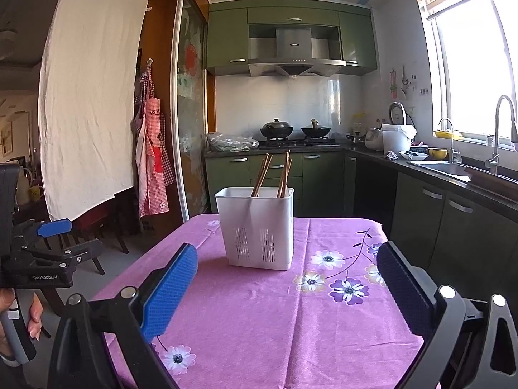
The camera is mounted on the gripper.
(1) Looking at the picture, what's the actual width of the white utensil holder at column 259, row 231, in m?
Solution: Approx. 0.139m
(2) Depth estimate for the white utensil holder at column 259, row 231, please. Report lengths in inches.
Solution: Approx. 15.7in
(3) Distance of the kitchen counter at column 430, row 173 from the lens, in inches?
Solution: Approx. 33.3in
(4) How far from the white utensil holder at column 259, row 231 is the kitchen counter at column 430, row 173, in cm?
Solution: Approx. 84.7cm
